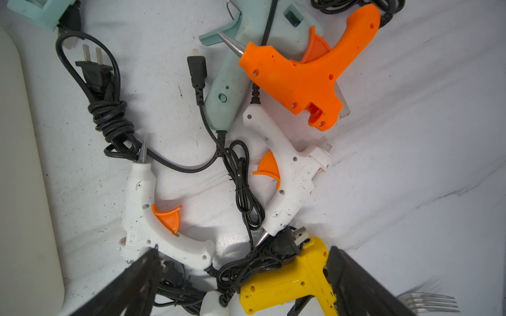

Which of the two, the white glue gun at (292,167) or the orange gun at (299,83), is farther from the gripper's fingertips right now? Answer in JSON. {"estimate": "orange gun"}
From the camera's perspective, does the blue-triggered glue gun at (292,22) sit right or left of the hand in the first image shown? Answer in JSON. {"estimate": "right"}
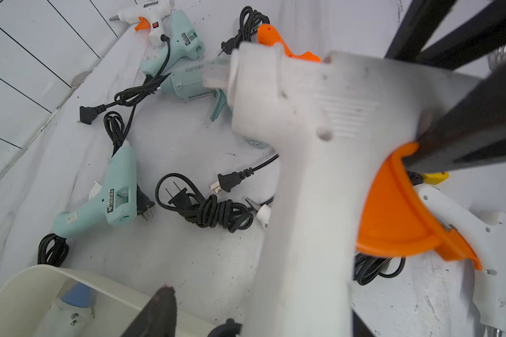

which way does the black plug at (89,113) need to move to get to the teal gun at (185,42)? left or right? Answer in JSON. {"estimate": "right"}
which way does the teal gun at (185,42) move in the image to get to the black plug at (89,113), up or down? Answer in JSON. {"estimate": "down"}
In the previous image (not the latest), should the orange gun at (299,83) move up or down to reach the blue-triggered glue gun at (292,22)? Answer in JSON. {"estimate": "up"}
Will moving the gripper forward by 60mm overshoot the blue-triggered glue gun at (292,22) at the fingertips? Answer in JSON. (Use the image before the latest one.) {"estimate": false}
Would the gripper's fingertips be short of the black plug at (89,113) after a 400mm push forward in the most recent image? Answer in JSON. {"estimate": false}
